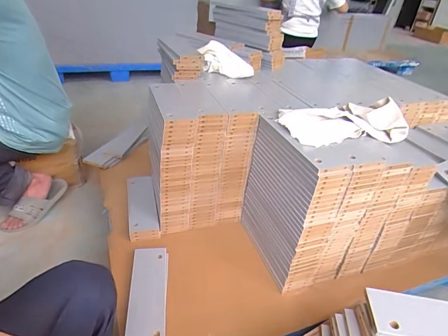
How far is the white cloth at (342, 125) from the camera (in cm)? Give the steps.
Opposite edges: (288, 131), (405, 118)
Actual span ≈ 29.0 cm
Span in pixels = √((405 − 288)² + (131 − 118)²) = 118 px
Focal length ≈ 320 px
Depth = focal length × actual span ÷ span in pixels = 320 × 29.0 ÷ 118 = 78.6 cm
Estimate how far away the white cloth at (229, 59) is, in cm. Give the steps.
Opposite edges: (201, 47), (243, 78)
Actual span ≈ 17.4 cm
Span in pixels = √((243 − 201)² + (78 − 47)²) = 52 px
Depth = focal length × actual span ÷ span in pixels = 320 × 17.4 ÷ 52 = 107.1 cm
